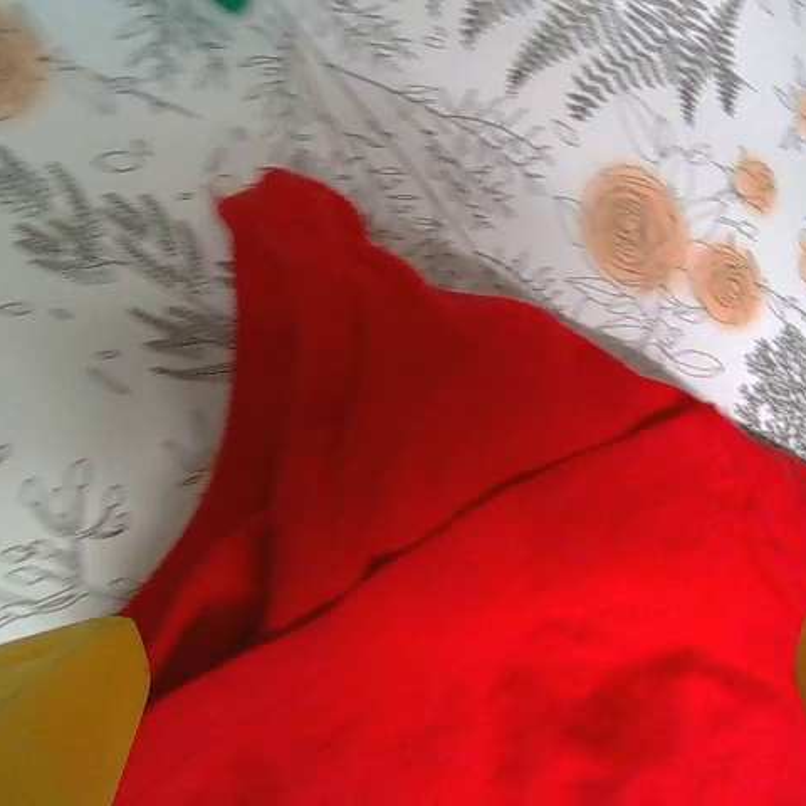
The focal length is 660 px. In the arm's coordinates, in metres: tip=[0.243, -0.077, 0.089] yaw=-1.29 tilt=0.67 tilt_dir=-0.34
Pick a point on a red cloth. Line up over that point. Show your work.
Red cloth: pixel (479, 570)
Spot straight below the gripper: (368, 583)
Error right in the picture ~ 0.029 m
Error up in the picture ~ -0.001 m
Picture right, in the arm's axes = (cos(yaw), sin(yaw)) = (cos(-1.29), sin(-1.29)) = (0.277, -0.961)
Picture up, in the arm's axes = (-sin(yaw), cos(yaw)) = (0.961, 0.277)
Move = error right * picture right + error up * picture up = 0.029 * (0.277, -0.961) + (-0.001) * (0.961, 0.277) = (0.007, -0.028) m
Goal = tip + move = (0.243, -0.077) + (0.007, -0.028) = (0.250, -0.105) m
Length of the move = sqrt(0.007**2 + (-0.028)**2) = 0.029 m
Lined up before the move (within 0.02 m)? 0.029 >= 0.02, so no
